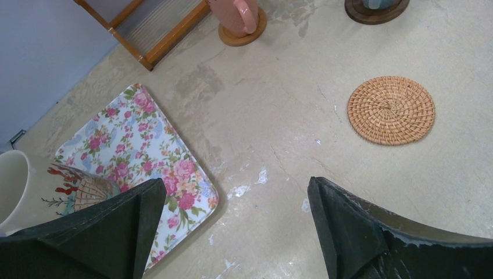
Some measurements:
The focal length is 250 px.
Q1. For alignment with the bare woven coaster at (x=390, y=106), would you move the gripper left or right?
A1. right

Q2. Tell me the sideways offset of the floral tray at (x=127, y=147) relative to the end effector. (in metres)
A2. left 0.200 metres

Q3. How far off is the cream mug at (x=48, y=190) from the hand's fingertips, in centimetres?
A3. roughly 26.1 centimetres

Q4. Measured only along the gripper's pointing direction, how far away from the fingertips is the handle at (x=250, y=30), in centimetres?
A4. roughly 28.4 centimetres

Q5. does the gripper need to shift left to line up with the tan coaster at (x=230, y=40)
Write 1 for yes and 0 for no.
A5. 1

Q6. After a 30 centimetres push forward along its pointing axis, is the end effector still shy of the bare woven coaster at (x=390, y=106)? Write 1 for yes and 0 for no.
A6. 0

